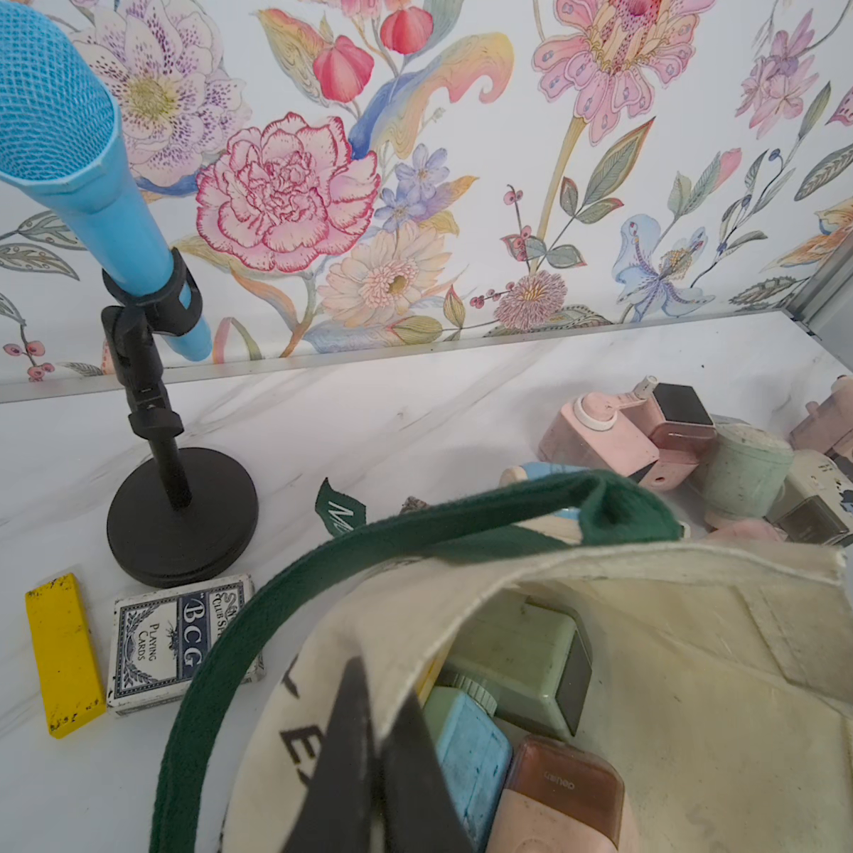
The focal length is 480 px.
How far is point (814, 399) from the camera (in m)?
0.561
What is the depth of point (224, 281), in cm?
44.3
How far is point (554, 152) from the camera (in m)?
0.438
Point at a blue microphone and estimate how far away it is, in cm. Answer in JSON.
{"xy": [38, 111], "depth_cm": 15.2}
